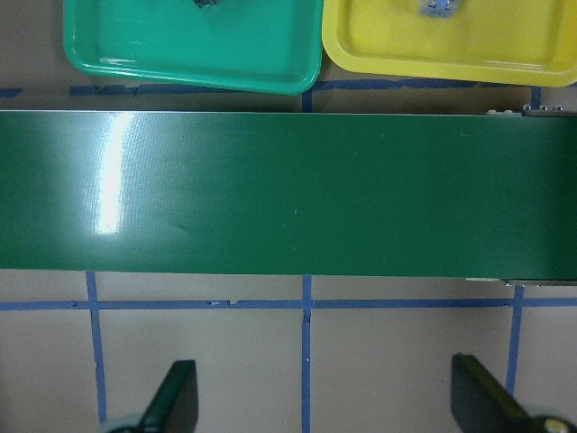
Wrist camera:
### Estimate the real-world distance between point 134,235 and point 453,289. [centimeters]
34.8 centimeters

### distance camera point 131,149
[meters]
0.384 meters

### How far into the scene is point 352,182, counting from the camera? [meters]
0.384 meters

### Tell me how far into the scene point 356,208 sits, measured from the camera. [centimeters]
38.8 centimeters

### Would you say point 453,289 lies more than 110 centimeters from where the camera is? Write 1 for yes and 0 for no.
0

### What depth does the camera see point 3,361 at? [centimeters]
50.0 centimeters

